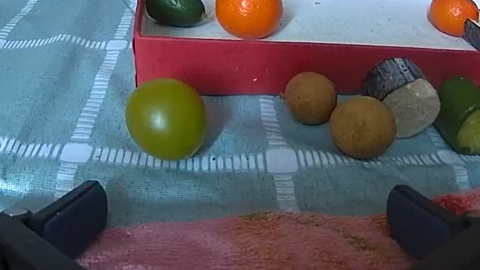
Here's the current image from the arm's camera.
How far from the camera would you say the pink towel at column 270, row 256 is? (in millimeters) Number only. 123
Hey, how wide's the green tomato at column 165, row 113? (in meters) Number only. 0.034
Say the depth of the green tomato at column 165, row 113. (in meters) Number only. 0.166
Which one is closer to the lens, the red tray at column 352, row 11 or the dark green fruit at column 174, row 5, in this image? dark green fruit
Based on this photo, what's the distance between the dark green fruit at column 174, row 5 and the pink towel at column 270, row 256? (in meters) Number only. 0.194
